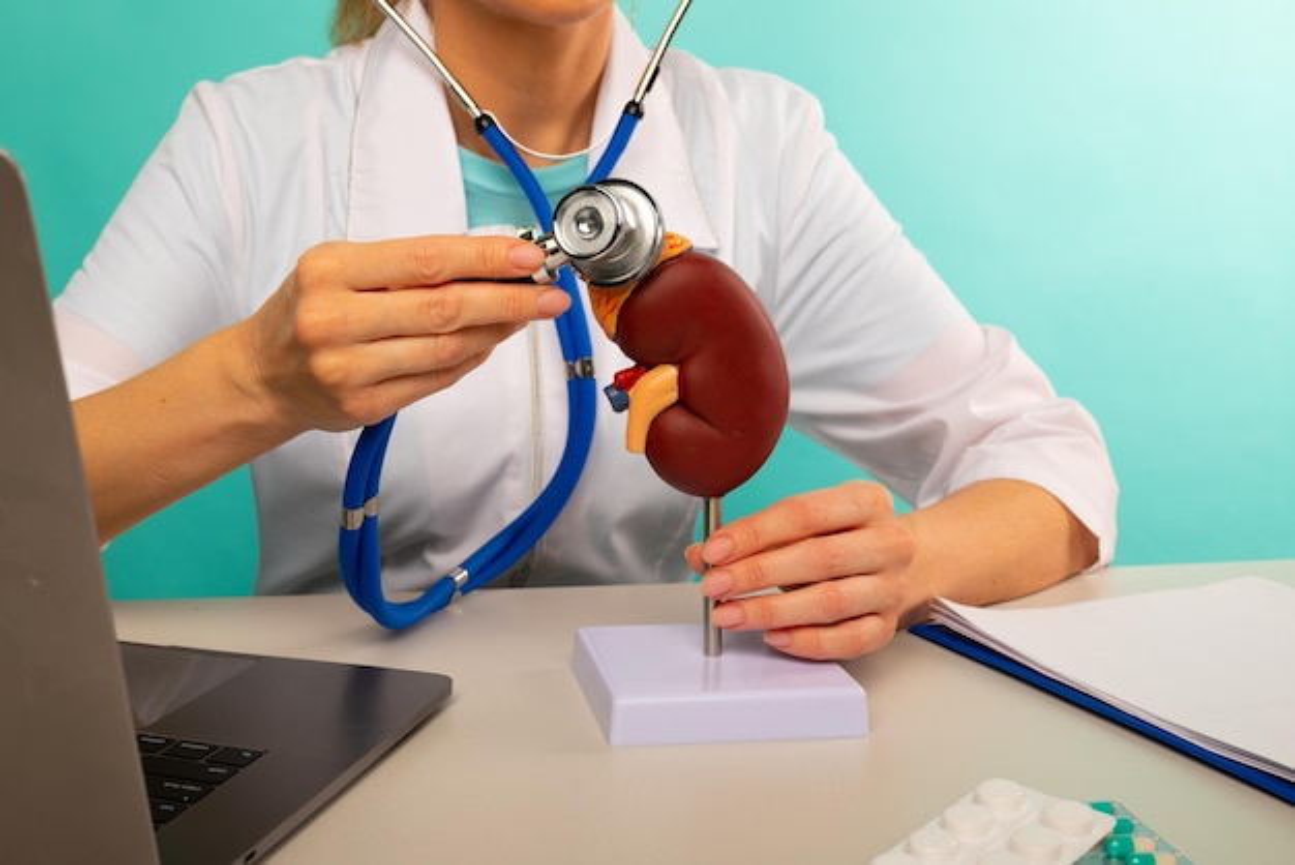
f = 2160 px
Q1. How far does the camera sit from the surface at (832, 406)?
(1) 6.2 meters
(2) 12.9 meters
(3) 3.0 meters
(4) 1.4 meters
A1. (4)

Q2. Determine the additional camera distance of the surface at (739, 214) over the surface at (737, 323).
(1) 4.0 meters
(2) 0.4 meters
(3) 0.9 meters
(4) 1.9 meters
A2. (2)

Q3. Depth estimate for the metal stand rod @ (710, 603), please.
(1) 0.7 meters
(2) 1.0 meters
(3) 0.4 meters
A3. (2)

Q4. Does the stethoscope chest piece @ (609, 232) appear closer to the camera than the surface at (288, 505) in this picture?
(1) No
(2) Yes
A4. (2)

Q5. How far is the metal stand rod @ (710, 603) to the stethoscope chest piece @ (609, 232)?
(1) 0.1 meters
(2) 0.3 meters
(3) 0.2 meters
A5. (3)

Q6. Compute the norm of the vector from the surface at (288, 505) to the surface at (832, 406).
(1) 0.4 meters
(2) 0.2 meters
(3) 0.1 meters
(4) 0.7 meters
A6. (1)

